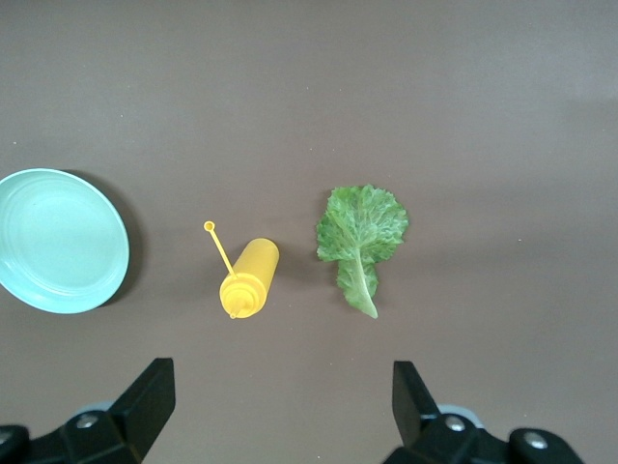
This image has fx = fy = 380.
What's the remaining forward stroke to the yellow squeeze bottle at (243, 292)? About 198 mm.
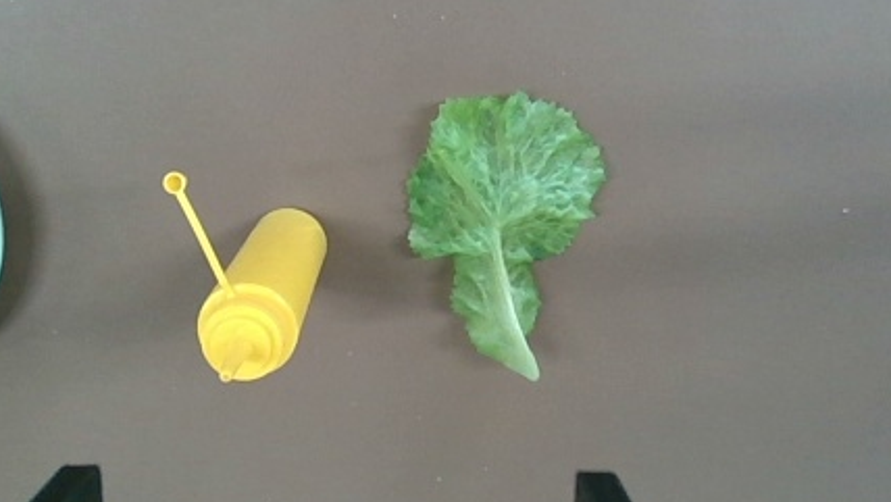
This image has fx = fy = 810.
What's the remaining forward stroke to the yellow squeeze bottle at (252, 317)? About 201 mm.
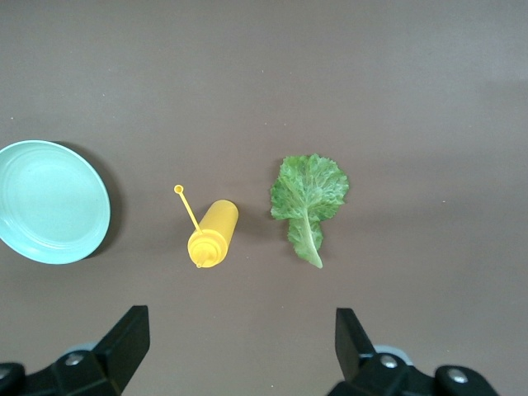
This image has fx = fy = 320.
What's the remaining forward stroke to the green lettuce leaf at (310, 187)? About 325 mm.
